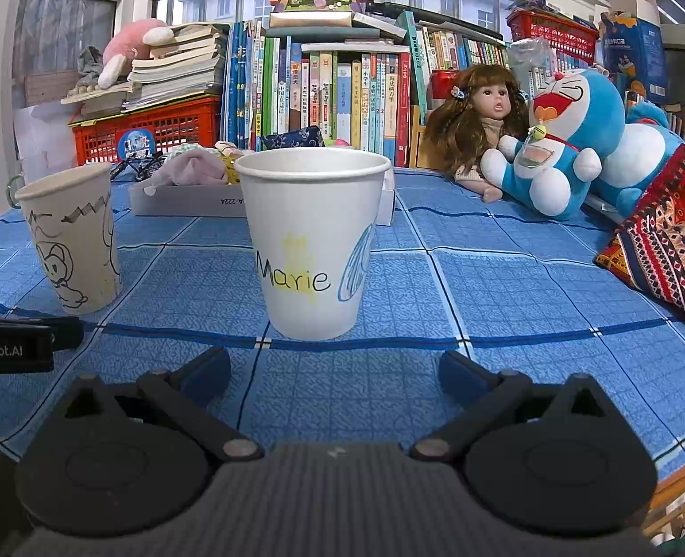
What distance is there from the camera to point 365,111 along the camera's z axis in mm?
576

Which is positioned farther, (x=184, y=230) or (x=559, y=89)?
(x=559, y=89)

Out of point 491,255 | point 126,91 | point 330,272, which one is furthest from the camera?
point 126,91

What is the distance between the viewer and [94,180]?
0.484ft

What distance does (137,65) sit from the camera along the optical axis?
44.4 cm

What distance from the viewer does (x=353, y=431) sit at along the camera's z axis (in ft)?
0.397

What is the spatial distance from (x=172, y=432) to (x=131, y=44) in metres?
0.738

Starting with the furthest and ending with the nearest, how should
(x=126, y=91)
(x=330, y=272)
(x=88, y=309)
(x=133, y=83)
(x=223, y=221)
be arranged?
1. (x=126, y=91)
2. (x=133, y=83)
3. (x=223, y=221)
4. (x=88, y=309)
5. (x=330, y=272)

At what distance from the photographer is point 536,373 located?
0.149 meters

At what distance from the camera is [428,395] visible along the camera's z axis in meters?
0.139

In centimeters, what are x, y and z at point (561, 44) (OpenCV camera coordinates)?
(48.1, -50.6, 45.8)

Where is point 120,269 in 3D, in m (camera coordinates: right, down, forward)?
(-0.177, -0.006, 0.221)

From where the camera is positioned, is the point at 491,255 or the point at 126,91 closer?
the point at 491,255

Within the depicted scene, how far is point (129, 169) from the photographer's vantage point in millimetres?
517

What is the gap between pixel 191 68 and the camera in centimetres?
46.4

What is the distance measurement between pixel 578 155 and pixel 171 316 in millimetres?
429

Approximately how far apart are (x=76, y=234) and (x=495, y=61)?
0.738 m

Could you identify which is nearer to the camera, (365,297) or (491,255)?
(365,297)

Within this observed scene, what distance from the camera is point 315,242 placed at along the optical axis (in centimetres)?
13.9

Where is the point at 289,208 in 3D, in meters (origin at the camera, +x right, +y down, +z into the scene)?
(-0.021, -0.028, 0.129)

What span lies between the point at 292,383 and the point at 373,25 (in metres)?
0.620

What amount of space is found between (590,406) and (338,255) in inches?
4.51

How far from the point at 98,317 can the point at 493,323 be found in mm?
250
